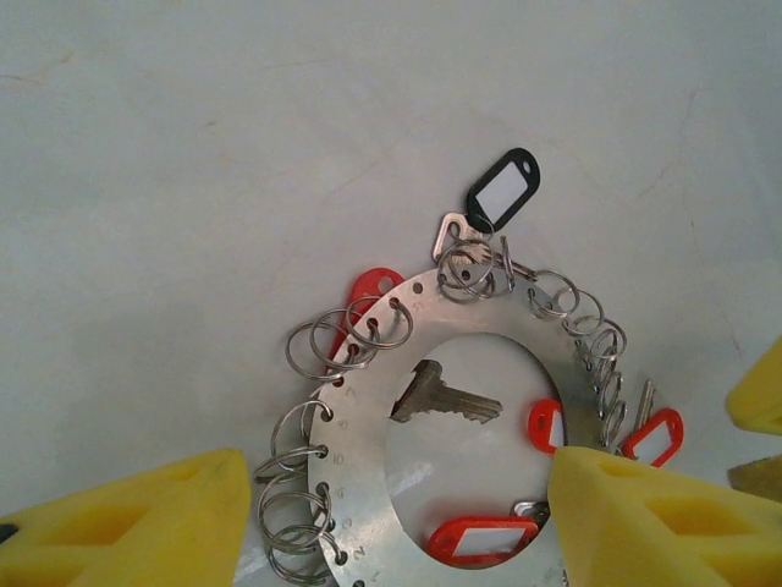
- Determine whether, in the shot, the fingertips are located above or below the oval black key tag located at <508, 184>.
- In the shot, the fingertips are below the oval black key tag located at <508, 184>.
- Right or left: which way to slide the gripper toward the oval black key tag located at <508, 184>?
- From the hand's current position, the oval black key tag located at <508, 184> is to the right.
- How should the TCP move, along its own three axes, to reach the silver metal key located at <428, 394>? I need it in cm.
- Using the gripper's own axes, the move from the fingertips to the silver metal key located at <428, 394> is 1.1 cm right, 3.7 cm down and 7.2 cm forward.
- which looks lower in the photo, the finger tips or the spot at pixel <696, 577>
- The spot at pixel <696, 577> is lower in the photo.
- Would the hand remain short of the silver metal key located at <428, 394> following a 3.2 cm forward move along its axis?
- Yes.
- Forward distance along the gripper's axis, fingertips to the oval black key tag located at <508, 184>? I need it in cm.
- In the gripper's forward direction, the gap from the tips to the oval black key tag located at <508, 184> measures 13.6 cm.
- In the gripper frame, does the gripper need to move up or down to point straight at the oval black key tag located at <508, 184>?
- In the gripper's frame, pointing straight at the oval black key tag located at <508, 184> requires the gripper to move up.
